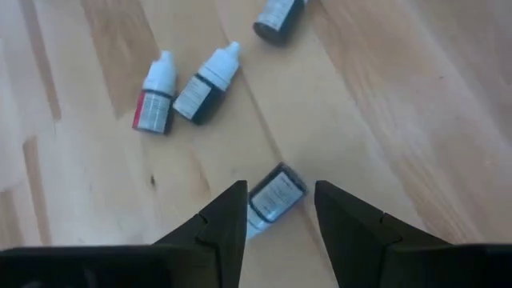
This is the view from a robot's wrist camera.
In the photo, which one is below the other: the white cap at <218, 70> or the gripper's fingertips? The gripper's fingertips.
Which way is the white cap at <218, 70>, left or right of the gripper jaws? Left.
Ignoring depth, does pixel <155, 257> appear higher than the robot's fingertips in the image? No.
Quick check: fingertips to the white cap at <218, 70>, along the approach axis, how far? 4.2 cm.
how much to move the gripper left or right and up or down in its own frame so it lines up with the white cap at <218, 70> Left by 3.0 cm; up by 4.5 cm.
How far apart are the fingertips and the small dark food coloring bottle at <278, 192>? 0.6 cm.
